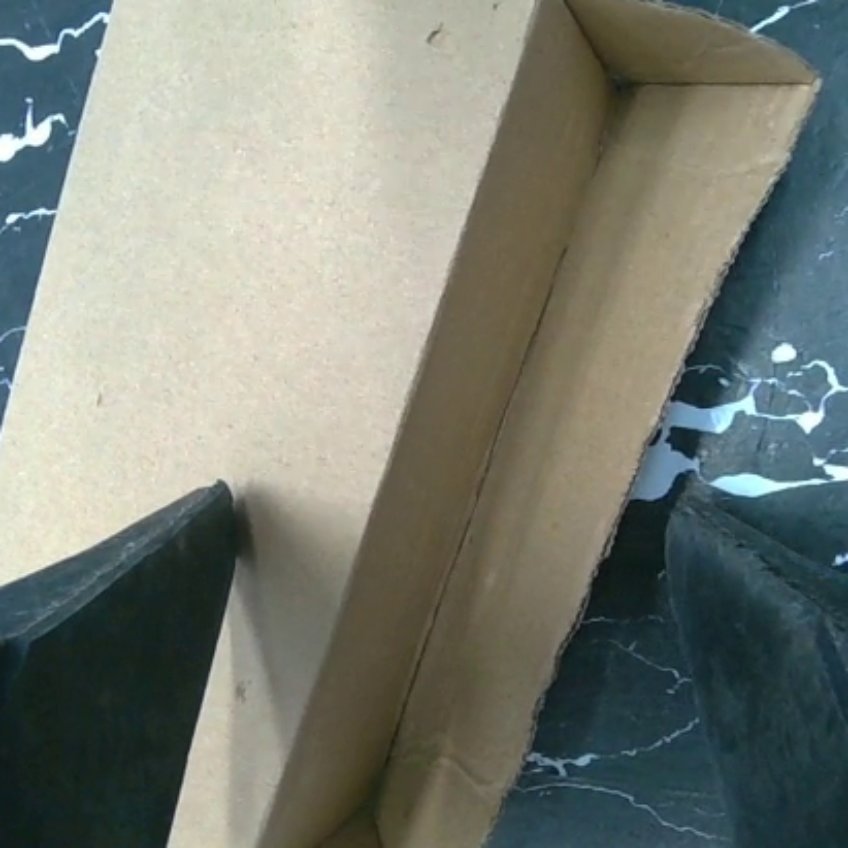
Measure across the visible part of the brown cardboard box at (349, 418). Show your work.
True size: about 12.7 cm
Opposite edges: (37, 296), (613, 522)
Size in the image = sqrt((613 - 37)^2 + (522 - 296)^2) = 619 px
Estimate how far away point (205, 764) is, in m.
0.15
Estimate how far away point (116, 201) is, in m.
0.16
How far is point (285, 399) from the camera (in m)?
0.14
